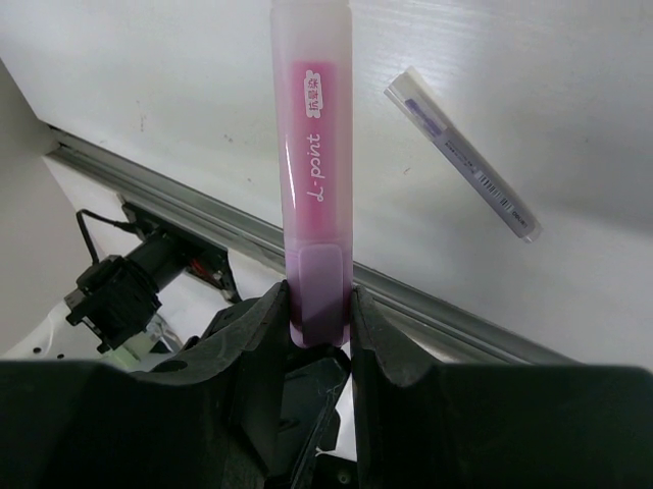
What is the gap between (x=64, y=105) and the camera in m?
0.479

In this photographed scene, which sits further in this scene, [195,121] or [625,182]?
[195,121]

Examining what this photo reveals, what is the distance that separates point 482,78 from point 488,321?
183 millimetres

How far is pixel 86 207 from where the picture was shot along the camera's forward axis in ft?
2.162

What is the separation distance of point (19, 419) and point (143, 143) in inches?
17.77

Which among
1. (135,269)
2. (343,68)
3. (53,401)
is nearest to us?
(53,401)

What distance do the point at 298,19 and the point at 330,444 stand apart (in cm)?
21.0

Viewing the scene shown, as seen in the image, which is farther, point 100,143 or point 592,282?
point 100,143

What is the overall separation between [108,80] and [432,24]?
0.335 m

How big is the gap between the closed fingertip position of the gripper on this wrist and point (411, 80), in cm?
13.1

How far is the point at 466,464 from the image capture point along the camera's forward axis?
0.096 feet

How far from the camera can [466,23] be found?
0.595 ft

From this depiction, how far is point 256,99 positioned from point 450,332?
0.797ft

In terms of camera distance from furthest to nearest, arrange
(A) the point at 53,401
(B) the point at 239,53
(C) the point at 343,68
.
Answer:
(B) the point at 239,53, (C) the point at 343,68, (A) the point at 53,401

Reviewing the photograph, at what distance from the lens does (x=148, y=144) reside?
423 millimetres

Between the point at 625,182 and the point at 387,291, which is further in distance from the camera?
the point at 387,291

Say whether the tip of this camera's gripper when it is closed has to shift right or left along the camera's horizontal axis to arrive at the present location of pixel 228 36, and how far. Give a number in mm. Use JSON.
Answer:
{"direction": "left", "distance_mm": 66}

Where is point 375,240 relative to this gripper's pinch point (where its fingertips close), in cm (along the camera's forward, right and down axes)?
(16.6, 3.8, -1.9)

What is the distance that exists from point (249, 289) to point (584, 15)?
0.423 m

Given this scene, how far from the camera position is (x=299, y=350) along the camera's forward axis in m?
0.141

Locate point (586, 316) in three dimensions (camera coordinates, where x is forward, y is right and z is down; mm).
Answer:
(247, 156, 47)

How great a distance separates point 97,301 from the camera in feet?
1.403

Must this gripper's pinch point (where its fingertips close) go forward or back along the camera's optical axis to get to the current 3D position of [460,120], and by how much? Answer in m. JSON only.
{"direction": "forward", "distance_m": 0.063}

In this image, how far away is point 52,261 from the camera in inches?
27.54

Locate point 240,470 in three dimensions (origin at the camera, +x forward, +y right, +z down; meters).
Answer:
(0.075, -0.018, 0.043)

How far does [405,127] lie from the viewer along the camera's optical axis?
0.770 ft

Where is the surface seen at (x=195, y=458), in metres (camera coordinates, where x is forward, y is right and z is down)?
(0.058, -0.020, 0.032)
